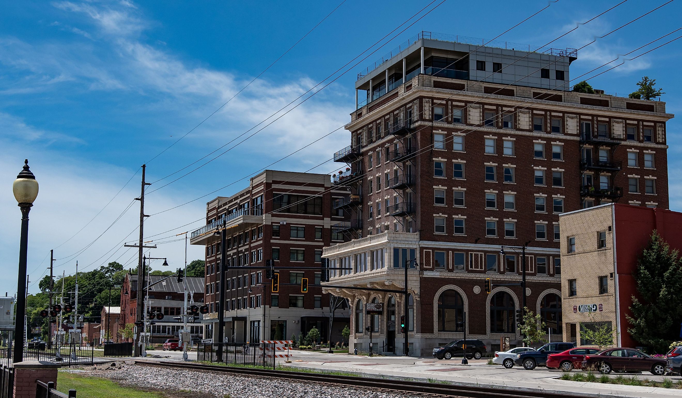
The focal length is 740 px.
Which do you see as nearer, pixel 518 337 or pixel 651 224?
pixel 651 224

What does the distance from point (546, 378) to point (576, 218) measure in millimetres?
28209

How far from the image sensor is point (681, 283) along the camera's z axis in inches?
2224

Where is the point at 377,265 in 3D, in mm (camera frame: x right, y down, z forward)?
(3737, 6850, 75688)

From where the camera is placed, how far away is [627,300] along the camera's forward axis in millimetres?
57438

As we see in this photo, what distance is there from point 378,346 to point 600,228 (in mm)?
30296

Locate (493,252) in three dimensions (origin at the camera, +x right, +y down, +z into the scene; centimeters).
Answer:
(1639, 572, 7925)

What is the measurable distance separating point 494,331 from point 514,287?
5.18 metres

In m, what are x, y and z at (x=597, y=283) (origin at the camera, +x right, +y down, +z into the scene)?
(20.62, 6.83, 59.19)

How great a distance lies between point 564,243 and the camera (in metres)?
63.2

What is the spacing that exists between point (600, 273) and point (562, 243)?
5.41m

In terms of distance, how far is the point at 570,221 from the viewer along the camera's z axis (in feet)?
205

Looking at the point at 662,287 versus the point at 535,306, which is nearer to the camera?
the point at 662,287

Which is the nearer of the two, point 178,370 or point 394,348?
point 178,370

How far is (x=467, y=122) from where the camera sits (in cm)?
7931

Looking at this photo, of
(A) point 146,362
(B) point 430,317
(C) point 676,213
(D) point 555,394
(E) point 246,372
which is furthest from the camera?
(B) point 430,317

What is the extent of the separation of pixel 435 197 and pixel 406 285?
12849mm

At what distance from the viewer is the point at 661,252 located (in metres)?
56.4

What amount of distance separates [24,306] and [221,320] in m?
37.7

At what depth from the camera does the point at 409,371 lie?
44.2 m

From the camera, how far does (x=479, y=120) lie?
79688 mm

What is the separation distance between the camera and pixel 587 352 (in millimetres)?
41531

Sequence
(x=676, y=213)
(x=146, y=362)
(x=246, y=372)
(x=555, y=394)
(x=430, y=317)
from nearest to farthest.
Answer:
(x=555, y=394), (x=246, y=372), (x=146, y=362), (x=676, y=213), (x=430, y=317)
